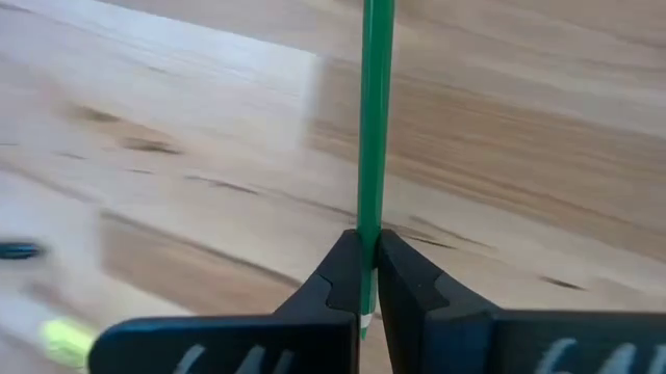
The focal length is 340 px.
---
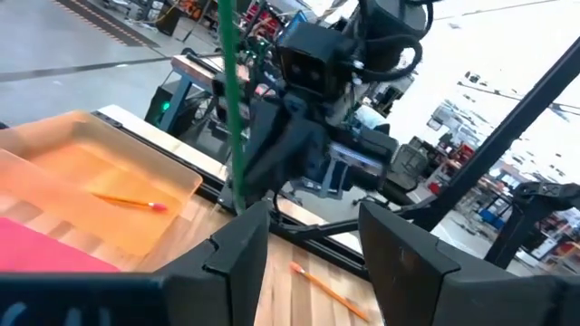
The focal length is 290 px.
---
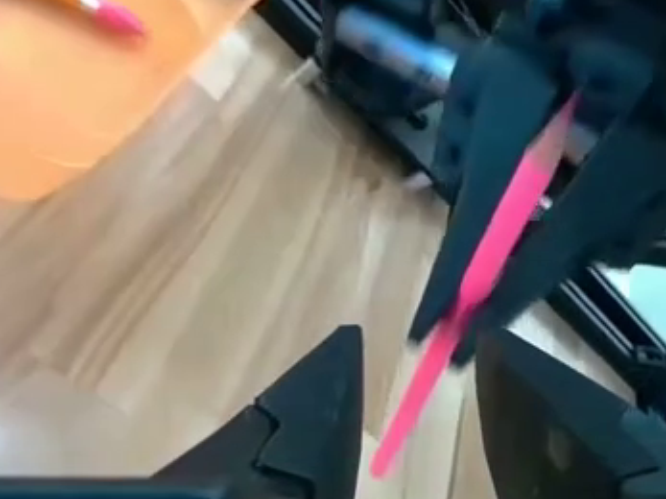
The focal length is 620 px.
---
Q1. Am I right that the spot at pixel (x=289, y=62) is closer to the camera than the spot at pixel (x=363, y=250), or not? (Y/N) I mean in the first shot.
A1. N.

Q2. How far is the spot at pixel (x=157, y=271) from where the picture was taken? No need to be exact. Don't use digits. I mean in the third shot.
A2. Twenty-eight centimetres.

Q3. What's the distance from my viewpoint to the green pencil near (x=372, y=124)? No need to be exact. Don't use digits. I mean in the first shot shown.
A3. Nine centimetres.

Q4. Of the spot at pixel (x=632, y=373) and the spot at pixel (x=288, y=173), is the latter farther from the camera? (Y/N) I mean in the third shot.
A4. N.

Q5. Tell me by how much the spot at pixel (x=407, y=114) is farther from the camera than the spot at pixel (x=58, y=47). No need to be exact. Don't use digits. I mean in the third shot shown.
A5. Fourteen centimetres.

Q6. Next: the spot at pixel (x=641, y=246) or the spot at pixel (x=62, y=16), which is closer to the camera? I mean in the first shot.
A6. The spot at pixel (x=641, y=246).

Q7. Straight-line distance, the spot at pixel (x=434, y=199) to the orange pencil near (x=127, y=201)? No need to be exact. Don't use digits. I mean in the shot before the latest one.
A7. Sixty centimetres.

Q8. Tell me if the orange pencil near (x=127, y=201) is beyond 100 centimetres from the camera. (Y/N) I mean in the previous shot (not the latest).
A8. N.

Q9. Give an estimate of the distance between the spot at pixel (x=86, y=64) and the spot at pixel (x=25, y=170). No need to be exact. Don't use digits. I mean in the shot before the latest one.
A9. Three hundred forty centimetres.

